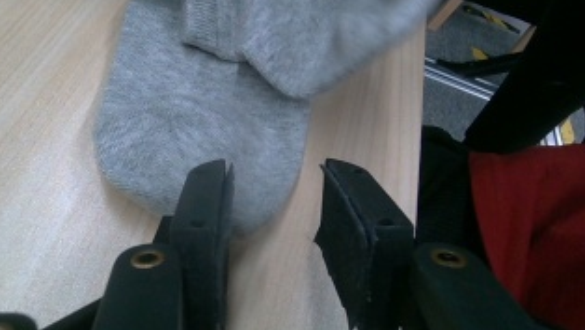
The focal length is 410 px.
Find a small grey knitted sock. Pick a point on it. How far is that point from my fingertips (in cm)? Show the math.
Where the fingertips would meet: at (272, 194), depth ≈ 11.4 cm
Small grey knitted sock: at (194, 110), depth ≈ 12.7 cm
Ahead = object depth - fingertip depth = 12.7 - 11.4 = 1.3 cm
Right of the fingertips ≈ -2.3 cm
Down from the fingertips ≈ -2.5 cm
Straight-line distance = √(ahead² + right² + down²) = √(1.3² + (-2.3)² + (-2.5)²) = 3.6 cm
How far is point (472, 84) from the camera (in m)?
1.196
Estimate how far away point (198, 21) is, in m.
0.145
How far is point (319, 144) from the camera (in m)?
0.150
